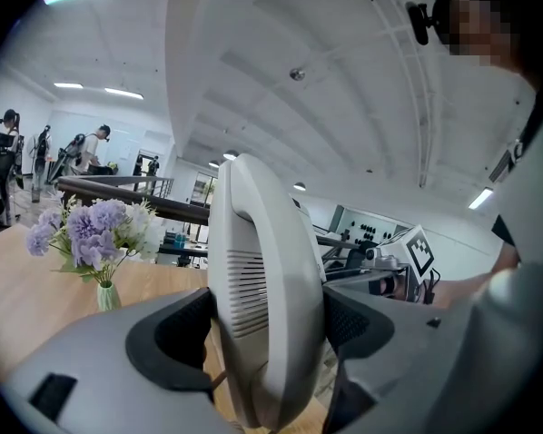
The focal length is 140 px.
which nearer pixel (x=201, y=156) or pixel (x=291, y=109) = Pixel (x=291, y=109)
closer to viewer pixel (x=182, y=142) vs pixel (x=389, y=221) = Pixel (x=182, y=142)
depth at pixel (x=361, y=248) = 1.4 m
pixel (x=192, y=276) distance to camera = 0.5 m
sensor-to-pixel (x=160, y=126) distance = 3.1 m
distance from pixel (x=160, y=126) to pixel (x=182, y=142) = 0.9 m
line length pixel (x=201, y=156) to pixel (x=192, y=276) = 6.4 m
